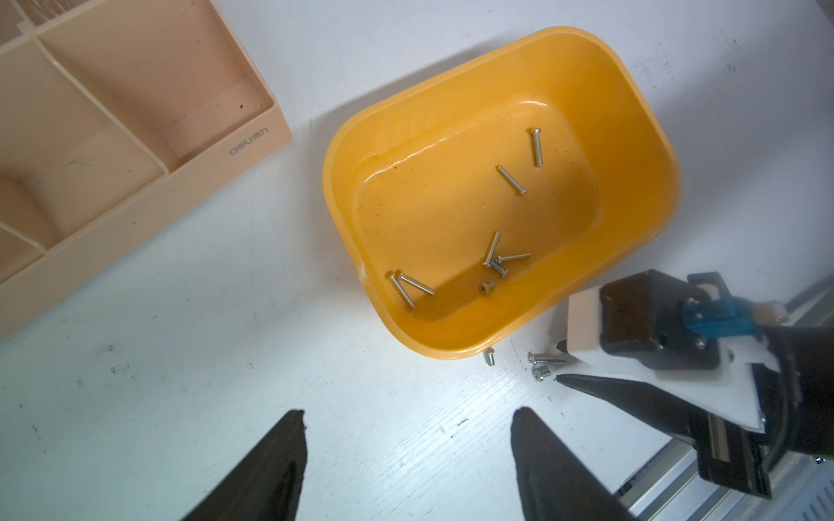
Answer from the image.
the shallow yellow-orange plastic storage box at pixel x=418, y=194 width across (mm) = 164
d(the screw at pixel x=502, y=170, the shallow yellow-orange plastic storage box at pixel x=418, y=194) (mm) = 80
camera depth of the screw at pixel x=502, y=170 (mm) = 264
